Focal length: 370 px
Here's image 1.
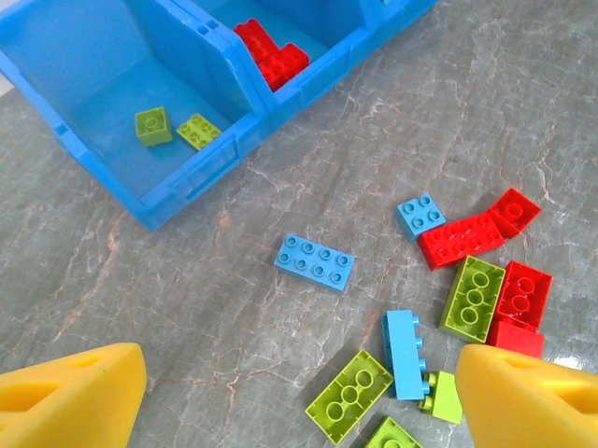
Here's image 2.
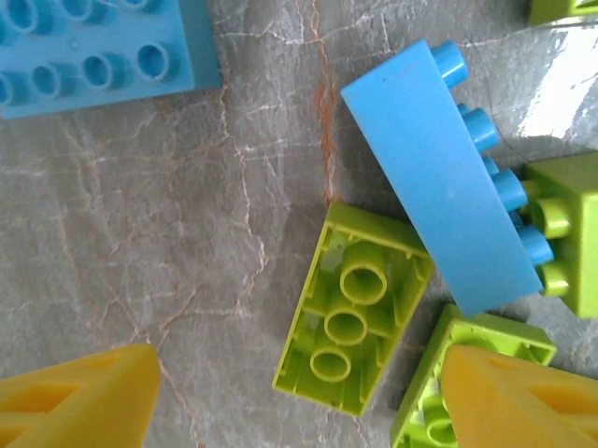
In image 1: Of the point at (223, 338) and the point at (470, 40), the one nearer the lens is the point at (223, 338).
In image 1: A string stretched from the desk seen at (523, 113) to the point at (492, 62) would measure 7.7 cm.
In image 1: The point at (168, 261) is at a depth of 35.0 cm.
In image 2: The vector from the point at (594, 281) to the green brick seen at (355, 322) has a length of 6.2 cm.
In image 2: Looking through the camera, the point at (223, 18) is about 10.5 cm away.
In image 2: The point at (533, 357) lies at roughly 11.4 cm from the camera.
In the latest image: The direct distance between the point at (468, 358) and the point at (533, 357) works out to 5.1 cm.
